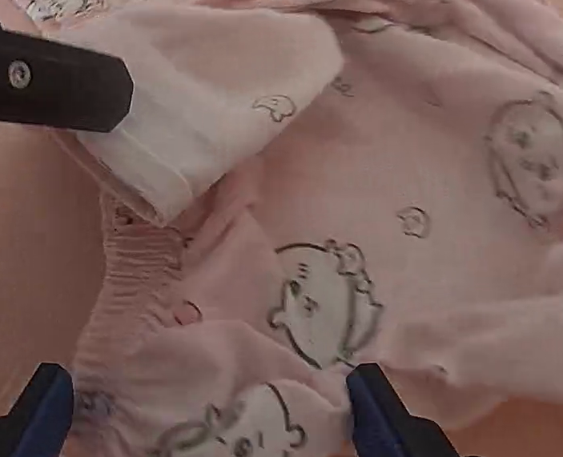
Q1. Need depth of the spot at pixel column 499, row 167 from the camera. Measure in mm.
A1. ~129 millimeters

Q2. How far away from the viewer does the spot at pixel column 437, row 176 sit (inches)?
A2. ~5.2 inches

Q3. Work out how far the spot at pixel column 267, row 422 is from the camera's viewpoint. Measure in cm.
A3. ~9.5 centimeters

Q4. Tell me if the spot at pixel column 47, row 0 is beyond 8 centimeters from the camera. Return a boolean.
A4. true

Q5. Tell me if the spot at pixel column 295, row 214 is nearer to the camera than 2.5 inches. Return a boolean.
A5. false

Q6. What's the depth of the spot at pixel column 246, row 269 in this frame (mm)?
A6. ~117 millimeters

